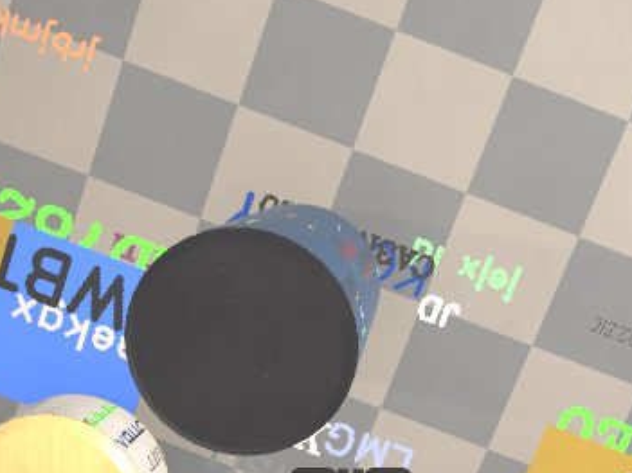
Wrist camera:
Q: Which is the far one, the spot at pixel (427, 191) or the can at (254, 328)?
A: The spot at pixel (427, 191).
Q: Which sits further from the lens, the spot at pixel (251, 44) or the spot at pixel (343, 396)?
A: The spot at pixel (251, 44).
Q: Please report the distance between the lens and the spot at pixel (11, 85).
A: 34.4 centimetres.
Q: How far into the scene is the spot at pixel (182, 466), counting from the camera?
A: 35.4 centimetres.
